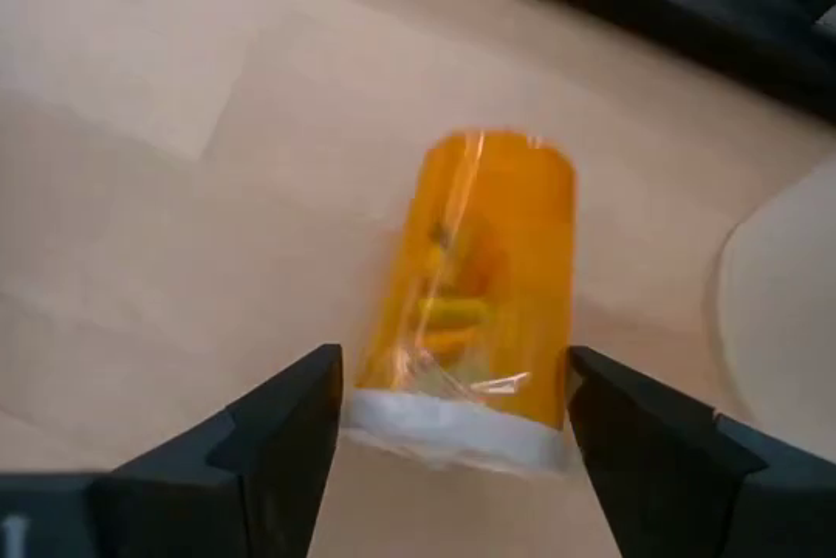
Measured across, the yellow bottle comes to 0.037 m.
